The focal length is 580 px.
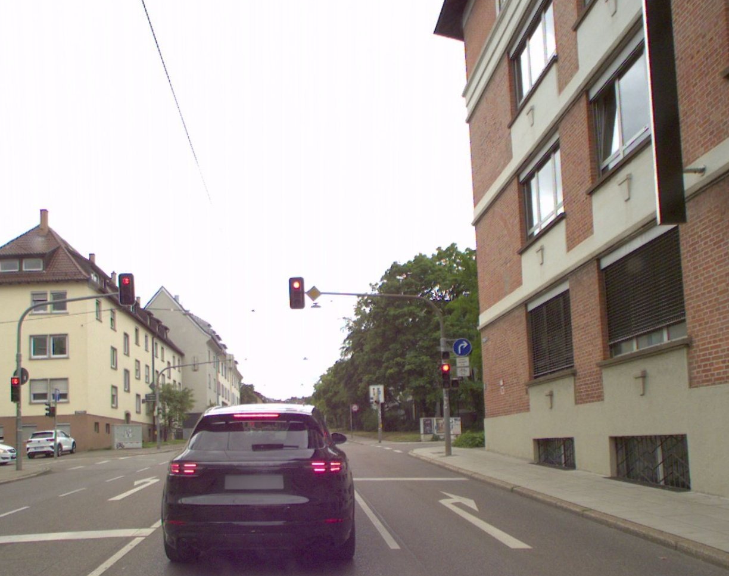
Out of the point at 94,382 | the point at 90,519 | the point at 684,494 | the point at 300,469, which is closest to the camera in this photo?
the point at 300,469

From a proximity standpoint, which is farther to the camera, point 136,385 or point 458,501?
point 136,385

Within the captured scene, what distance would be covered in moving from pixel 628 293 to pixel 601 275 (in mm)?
1025

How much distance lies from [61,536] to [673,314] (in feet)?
34.5

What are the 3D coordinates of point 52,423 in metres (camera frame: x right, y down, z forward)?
(-20.21, 8.39, 34.16)

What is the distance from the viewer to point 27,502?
404 inches

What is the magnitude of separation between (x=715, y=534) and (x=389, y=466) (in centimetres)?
1078

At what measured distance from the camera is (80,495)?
10.8 m

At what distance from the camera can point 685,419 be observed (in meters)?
10.1

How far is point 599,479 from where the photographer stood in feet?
38.0

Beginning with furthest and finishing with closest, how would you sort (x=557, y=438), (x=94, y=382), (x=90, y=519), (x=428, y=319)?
(x=428, y=319)
(x=94, y=382)
(x=557, y=438)
(x=90, y=519)

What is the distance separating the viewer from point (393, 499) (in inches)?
389

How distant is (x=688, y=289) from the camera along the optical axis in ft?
34.0

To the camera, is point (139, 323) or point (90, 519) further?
point (139, 323)

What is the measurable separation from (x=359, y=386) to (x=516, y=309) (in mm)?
35288

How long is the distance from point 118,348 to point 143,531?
39076 mm

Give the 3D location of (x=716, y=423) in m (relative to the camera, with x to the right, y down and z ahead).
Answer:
(5.32, 2.12, 9.39)

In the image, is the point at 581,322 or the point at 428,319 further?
the point at 428,319

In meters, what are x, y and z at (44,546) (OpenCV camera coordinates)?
(-3.90, 3.04, 6.14)

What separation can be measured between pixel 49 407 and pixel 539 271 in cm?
3181

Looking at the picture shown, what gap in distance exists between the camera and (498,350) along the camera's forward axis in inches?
750

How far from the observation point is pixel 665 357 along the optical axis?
10.8 m

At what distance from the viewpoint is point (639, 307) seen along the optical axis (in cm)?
1189
